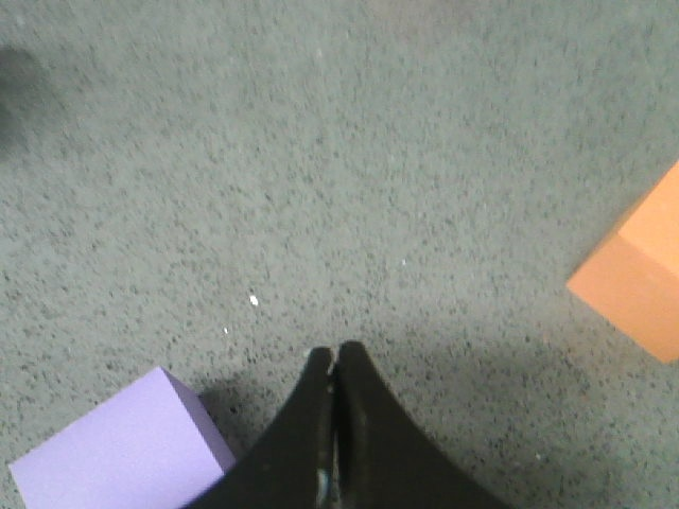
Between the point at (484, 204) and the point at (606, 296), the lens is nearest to the point at (606, 296).
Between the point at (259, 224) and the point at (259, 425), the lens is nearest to the point at (259, 425).
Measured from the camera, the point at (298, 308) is 27.7 centimetres away.
